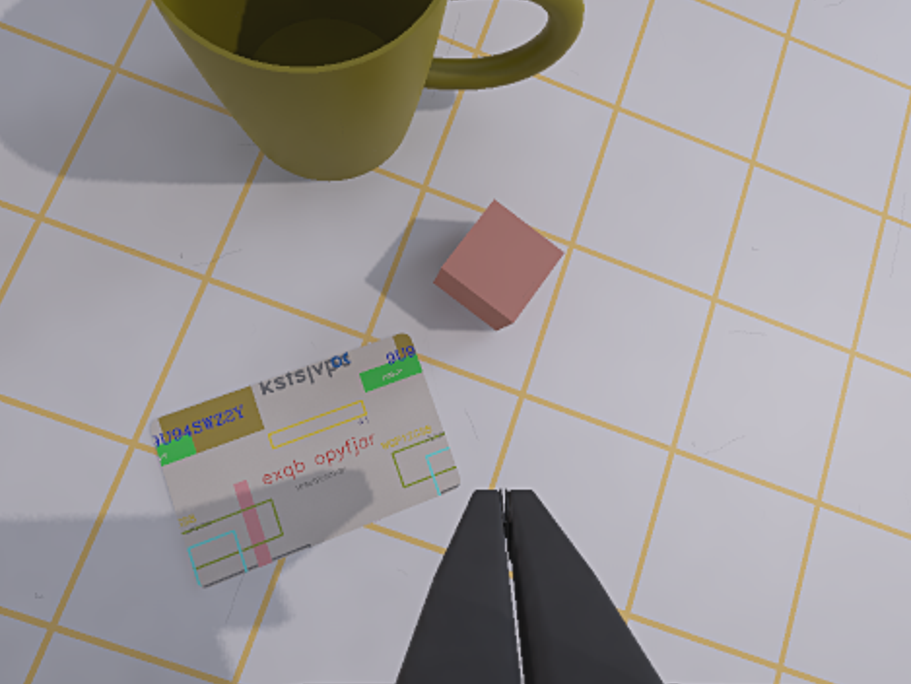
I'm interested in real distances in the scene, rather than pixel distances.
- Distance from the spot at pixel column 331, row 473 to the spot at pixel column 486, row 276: 8.0 cm
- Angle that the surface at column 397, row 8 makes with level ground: 85 degrees
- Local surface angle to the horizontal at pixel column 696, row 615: 0 degrees
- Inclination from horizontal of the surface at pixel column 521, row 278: 0 degrees
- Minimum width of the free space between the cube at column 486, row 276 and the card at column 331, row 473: 1.9 cm
